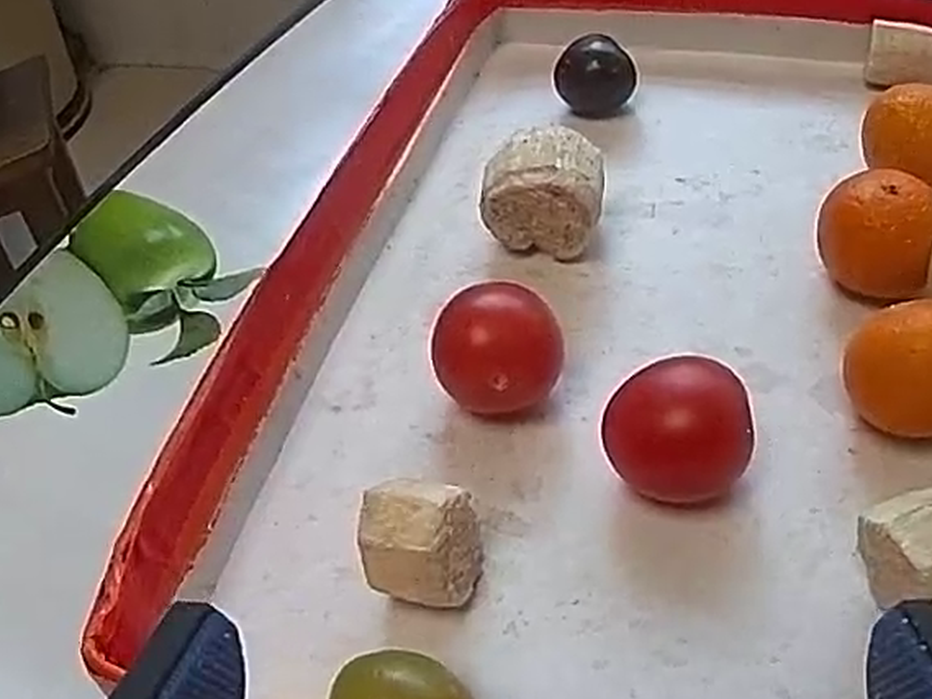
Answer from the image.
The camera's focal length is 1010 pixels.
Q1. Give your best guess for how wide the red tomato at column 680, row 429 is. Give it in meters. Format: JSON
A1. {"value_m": 0.032}

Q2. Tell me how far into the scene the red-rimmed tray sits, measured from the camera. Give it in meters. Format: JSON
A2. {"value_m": 0.207}

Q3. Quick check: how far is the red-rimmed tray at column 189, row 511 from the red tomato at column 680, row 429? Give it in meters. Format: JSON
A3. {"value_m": 0.107}

